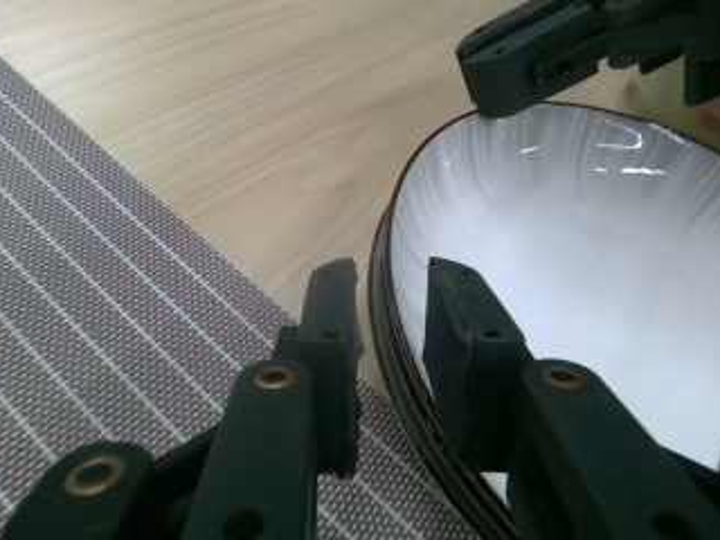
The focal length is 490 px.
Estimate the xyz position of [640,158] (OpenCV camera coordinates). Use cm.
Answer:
(10.9, -4.3, 19.2)

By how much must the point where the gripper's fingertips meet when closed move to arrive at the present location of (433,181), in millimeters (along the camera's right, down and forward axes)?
(19, -39, 58)

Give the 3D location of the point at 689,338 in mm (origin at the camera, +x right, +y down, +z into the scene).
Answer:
(122, 25, 183)

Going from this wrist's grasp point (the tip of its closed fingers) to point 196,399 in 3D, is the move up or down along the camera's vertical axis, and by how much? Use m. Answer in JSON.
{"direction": "down", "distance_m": 0.031}

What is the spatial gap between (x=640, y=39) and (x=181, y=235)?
0.534 feet

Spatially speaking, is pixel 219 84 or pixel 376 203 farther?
pixel 219 84

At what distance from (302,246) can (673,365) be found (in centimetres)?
14.2

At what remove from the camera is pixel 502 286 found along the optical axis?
18.3 cm

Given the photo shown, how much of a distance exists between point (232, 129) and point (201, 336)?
0.334 feet

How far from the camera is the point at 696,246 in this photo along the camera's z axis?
192mm

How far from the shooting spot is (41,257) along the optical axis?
15.6 centimetres

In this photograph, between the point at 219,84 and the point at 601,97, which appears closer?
the point at 219,84

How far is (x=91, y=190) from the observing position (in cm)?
17.5

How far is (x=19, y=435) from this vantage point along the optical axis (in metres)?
0.12

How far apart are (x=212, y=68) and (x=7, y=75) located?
0.280ft

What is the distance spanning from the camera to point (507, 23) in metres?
0.17

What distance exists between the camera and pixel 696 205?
0.19 metres

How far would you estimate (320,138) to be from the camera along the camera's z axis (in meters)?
0.22

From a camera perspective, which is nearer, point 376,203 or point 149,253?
point 149,253

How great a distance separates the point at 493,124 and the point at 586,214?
0.168 ft

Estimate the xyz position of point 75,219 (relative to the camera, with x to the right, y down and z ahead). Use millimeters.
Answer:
(-100, -18, 167)

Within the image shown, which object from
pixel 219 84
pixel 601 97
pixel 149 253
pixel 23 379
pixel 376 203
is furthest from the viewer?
pixel 601 97

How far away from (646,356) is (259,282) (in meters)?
0.14

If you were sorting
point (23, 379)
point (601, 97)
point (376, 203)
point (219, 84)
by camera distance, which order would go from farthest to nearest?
point (601, 97)
point (219, 84)
point (376, 203)
point (23, 379)

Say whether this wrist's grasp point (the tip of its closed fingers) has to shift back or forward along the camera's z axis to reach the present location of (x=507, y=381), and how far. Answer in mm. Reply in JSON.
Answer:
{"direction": "back", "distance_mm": 45}

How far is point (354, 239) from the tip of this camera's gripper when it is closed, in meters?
0.08

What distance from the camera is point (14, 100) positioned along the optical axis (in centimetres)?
19.2
